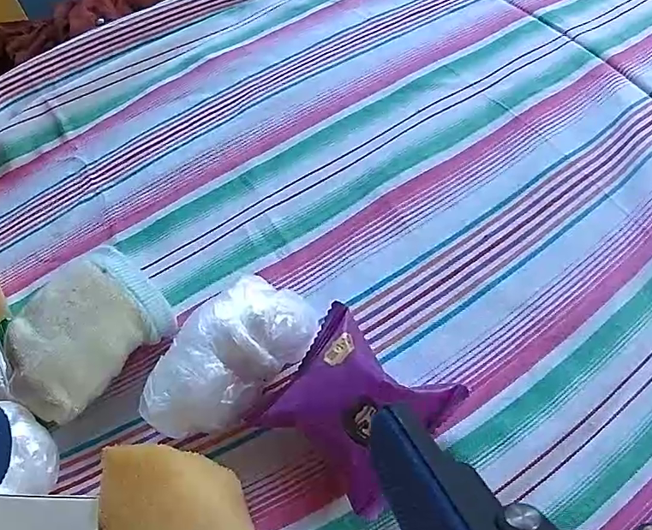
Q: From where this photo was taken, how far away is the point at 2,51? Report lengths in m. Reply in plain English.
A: In camera coordinates, the point at 2,51 has a depth of 0.486m.
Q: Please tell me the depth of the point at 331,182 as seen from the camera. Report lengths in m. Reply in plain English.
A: In camera coordinates, the point at 331,182 has a depth of 0.275m.
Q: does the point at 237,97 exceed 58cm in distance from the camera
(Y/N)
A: N.
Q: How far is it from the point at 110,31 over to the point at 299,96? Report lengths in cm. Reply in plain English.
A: The 3D distance between the point at 110,31 and the point at 299,96 comes to 18.8cm.
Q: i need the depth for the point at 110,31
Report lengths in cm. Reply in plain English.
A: The point at 110,31 lies at roughly 37.6cm from the camera.
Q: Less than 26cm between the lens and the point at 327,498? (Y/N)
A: Y.
